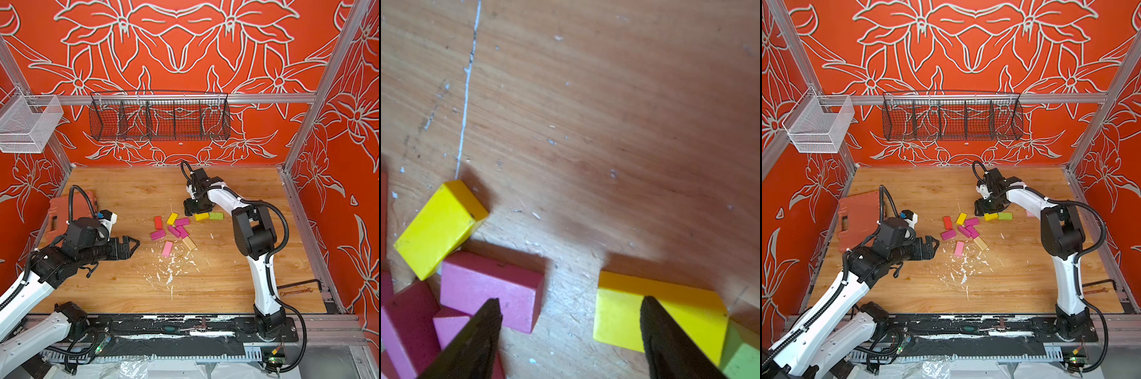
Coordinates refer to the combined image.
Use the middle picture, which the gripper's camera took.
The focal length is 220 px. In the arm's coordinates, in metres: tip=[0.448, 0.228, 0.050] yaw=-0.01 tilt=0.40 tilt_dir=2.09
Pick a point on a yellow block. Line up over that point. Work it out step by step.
Yellow block: pixel (617, 318)
Going straight down, the gripper lands at: (585, 273)
Gap right in the picture: about 0.019 m
Gap up in the picture: about -0.014 m
Picture right, in the arm's axes = (cos(yaw), sin(yaw)) = (cos(-0.01), sin(-0.01)) = (1.000, -0.010)
Picture up, in the arm's axes = (-sin(yaw), cos(yaw)) = (0.010, 1.000)
Move = gap right * picture right + gap up * picture up = 0.019 * (1.000, -0.010) + (-0.014) * (0.010, 1.000) = (0.019, -0.014) m
Goal = tip + move = (0.448, 0.228) + (0.019, -0.014) = (0.467, 0.214) m
Distance to move = sqrt(0.019^2 + (-0.014)^2) = 0.024 m
Lined up before moving (within 0.02 m)? 0.024 >= 0.02, so no
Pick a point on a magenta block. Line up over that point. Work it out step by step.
Magenta block: pixel (484, 282)
Going straight down, the gripper lands at: (585, 273)
Gap right in the picture: about -0.058 m
Gap up in the picture: about -0.005 m
Picture right, in the arm's axes = (cos(yaw), sin(yaw)) = (cos(-0.01), sin(-0.01)) = (1.000, -0.010)
Picture up, in the arm's axes = (-sin(yaw), cos(yaw)) = (0.010, 1.000)
Move = gap right * picture right + gap up * picture up = -0.058 * (1.000, -0.010) + (-0.005) * (0.010, 1.000) = (-0.058, -0.004) m
Goal = tip + move = (0.448, 0.228) + (-0.058, -0.004) = (0.390, 0.224) m
Distance to move = sqrt((-0.058)^2 + (-0.004)^2) = 0.058 m
Lined up before moving (within 0.02 m)? 0.058 >= 0.02, so no
